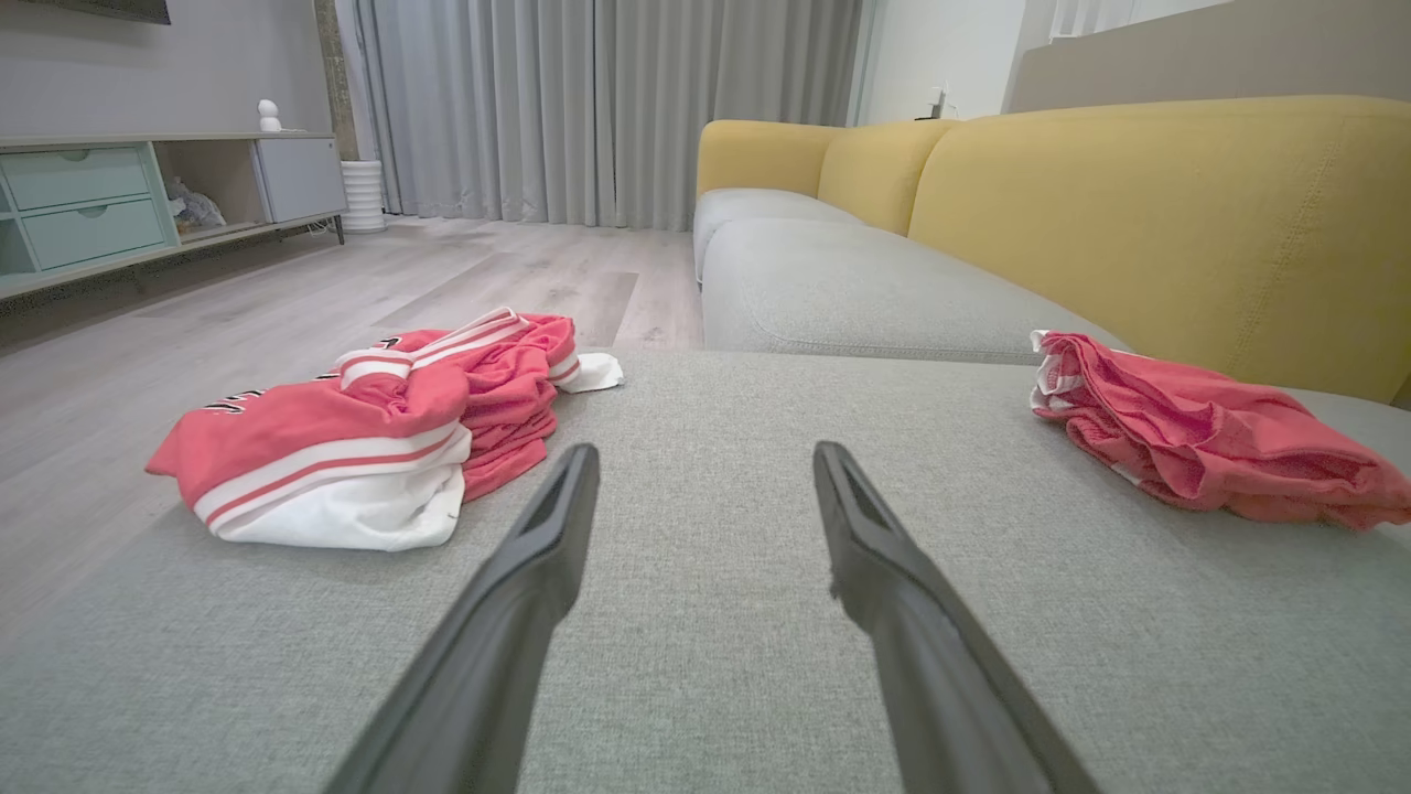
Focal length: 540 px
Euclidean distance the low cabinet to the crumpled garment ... 2.17m
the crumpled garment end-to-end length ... 0.25m
